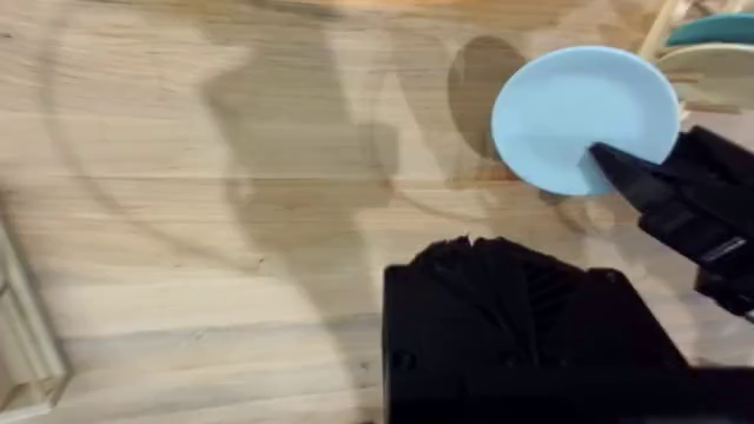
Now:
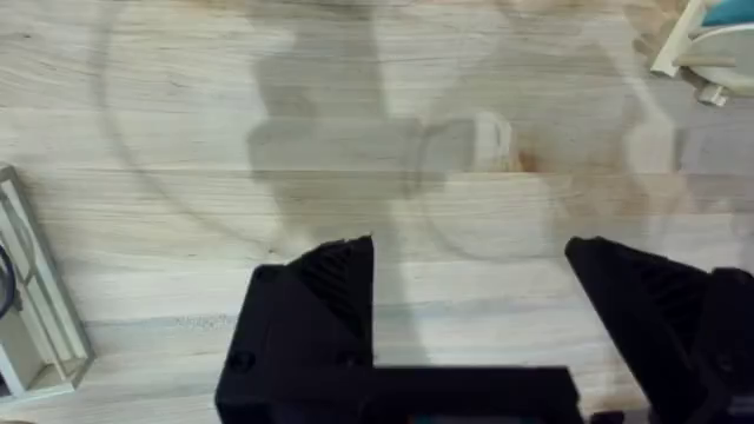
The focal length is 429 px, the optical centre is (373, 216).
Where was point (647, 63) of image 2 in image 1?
hidden
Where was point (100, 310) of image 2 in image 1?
[79, 325]
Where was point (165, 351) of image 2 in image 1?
[148, 366]
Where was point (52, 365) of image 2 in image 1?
[26, 385]
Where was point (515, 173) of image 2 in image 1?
[499, 181]
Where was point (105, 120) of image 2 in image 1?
[90, 126]
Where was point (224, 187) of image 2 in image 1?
[214, 195]
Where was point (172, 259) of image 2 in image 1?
[158, 270]
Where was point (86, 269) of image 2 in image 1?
[65, 281]
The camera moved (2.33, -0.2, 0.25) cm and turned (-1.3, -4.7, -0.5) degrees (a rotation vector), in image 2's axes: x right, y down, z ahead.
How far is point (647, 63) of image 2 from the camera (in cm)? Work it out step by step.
In image 1: hidden, so can't triangulate
Estimated depth ≈ 39.6 cm
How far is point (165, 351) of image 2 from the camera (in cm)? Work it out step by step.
In image 1: (148, 366)
Lens distortion: small
Corrected for the turn = (148, 366) rotated by (1.3, 4.7, 0.5) degrees = (191, 348)
Parallax in x = 191 − 165 = 26 px
Pixels from centre = 191 − 373 = -182 px
Depth = (focal length × move right − pixels from centre × move ahead) ÷ parallax = (429 × 2.33 − (-182) × 0.25) ÷ 26 = (999.57 − (-45.5)) ÷ 26 = 1045.07 ÷ 26 = 40.2 cm
